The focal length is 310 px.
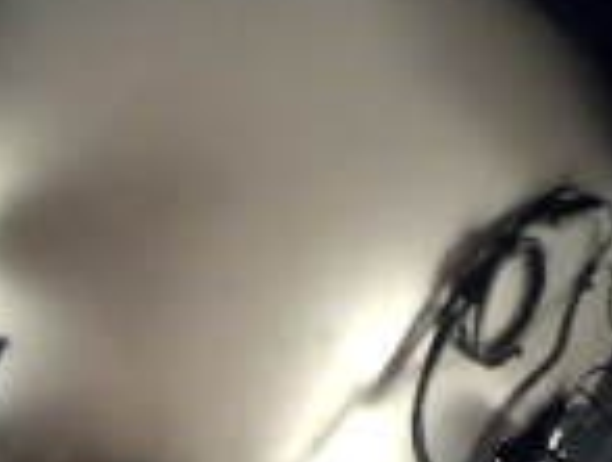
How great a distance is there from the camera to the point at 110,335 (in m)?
0.107

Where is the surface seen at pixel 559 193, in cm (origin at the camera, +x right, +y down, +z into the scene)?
(16.6, -3.5, 17.5)

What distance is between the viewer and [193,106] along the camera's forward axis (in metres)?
0.110

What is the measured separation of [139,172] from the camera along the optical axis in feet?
0.351

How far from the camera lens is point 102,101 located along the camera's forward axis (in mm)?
99

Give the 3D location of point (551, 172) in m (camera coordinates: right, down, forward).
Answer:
(0.154, -0.047, 0.172)

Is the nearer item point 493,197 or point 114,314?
point 114,314

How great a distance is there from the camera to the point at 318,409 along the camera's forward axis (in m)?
0.137

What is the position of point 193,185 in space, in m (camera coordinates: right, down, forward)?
(-0.040, -0.018, 0.113)

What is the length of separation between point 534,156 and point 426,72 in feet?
0.293

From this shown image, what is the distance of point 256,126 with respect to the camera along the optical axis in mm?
118

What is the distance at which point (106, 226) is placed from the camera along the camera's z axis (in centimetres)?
10.5

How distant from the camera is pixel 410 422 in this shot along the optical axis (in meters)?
0.158

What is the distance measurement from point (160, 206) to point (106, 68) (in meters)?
0.055

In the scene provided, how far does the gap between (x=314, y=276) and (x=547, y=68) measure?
0.654ft

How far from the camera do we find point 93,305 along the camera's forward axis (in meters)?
0.105

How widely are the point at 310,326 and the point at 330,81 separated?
0.334 ft

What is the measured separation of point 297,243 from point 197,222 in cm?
3.9

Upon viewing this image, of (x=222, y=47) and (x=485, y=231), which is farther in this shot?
(x=485, y=231)

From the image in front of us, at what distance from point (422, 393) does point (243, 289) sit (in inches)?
4.18
